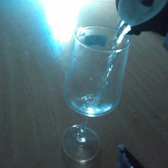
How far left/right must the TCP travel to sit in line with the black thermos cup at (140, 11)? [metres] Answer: 0.073 m to the right
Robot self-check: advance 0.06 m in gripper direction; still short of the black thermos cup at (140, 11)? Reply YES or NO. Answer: YES
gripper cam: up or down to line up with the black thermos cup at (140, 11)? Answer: up
